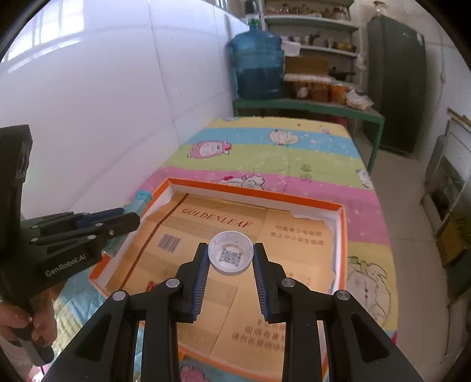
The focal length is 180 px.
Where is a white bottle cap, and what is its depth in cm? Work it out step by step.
Location: (229, 249)
Edge pixels: (208, 253), (253, 253)
Size in pixels = 253 − 208 = 45 px
Actual size ≈ 2.9 cm
Distance from the camera = focal length × actual size / size in pixels = 180 × 2.9 / 45 = 11.6 cm
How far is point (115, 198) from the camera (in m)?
0.332
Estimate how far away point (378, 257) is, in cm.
18.4
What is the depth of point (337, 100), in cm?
71.8
